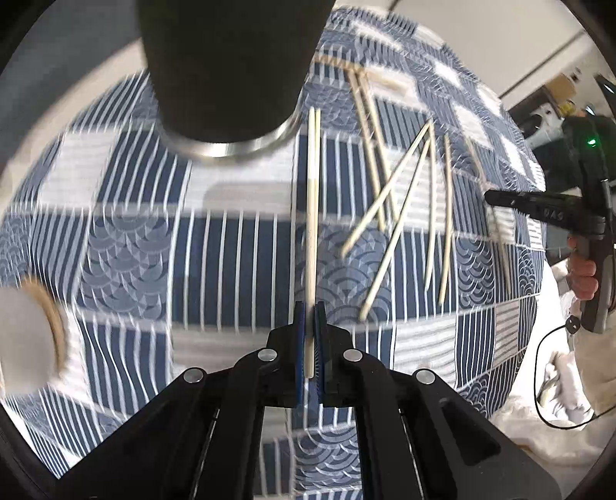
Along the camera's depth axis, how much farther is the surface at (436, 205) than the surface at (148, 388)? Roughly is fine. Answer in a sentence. From the camera, the surface at (436, 205) is more distant than the surface at (148, 388) by 83 millimeters.
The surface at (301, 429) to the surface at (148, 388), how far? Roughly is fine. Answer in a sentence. Measured point to point, the surface at (301, 429) and the surface at (148, 388) are 100 millimeters apart.
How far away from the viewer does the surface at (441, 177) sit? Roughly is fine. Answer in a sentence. The distance from the camera to the surface at (441, 177) is 196 millimeters.
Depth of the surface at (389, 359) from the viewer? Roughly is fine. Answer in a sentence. The camera is separated from the surface at (389, 359) by 146 millimeters.
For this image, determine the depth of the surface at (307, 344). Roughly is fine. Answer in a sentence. In camera coordinates, the surface at (307, 344) has a depth of 121 millimeters.
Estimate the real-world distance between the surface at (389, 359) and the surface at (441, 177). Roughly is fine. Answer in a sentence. The surface at (441, 177) lies at a distance from the surface at (389, 359) of about 172 millimeters.
